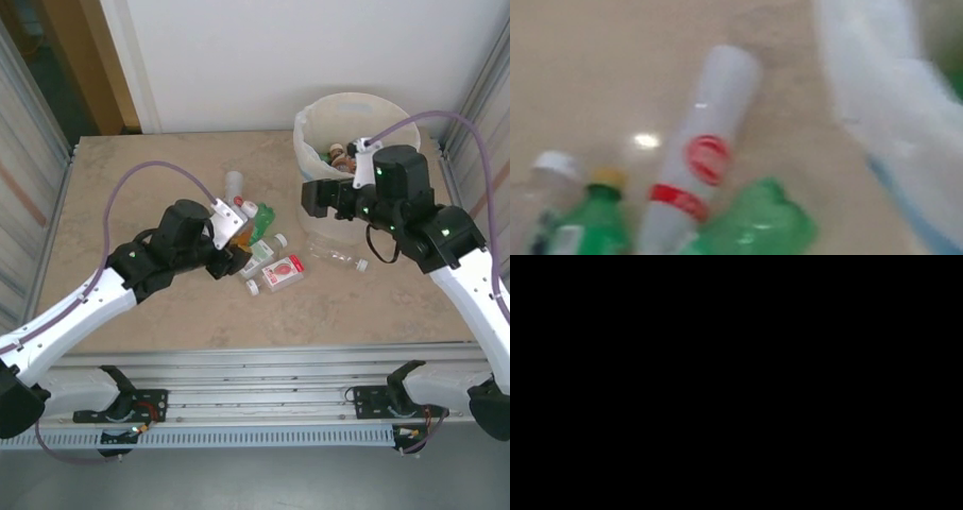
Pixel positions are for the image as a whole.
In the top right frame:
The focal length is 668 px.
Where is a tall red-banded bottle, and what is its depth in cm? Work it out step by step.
Position in the image: (695, 162)
Endpoints: (664, 158), (722, 180)
Apparent size = √((722 − 664)² + (180 − 158)²) = 62 px
Real size ≈ 4.9 cm
Distance from the camera = focal length × real size / apparent size = 668 × 4.9 / 62 = 52.8 cm
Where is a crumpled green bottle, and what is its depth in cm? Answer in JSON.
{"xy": [728, 252], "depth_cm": 44.9}
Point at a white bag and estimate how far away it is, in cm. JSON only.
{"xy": [923, 144], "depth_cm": 18.1}
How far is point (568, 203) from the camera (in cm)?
54.2
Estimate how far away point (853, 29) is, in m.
0.204
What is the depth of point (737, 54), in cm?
54.0
